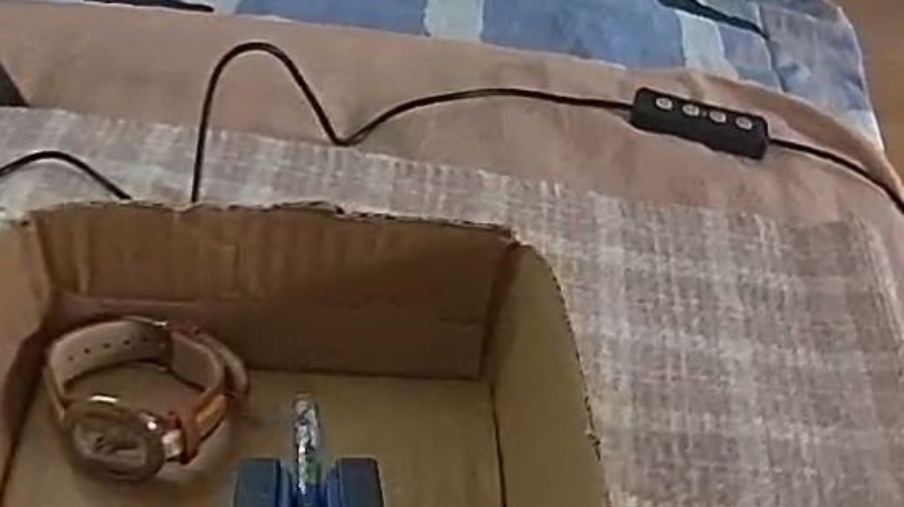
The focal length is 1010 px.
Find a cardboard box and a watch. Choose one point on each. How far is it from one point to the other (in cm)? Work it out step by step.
Cardboard box: pixel (430, 342), depth: about 32.9 cm
Watch: pixel (112, 438), depth: about 28.9 cm
Difference in the image plane: about 10.1 cm
Depth difference = 32.9 - 28.9 = 4.0 cm
Total distance = sqrt(difference in the image plane^2 + depth difference^2) = sqrt(10.1^2 + 4.0^2) = 10.9 cm
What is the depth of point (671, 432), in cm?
32.2
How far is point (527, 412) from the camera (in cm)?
28.9
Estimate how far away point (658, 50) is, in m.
0.55
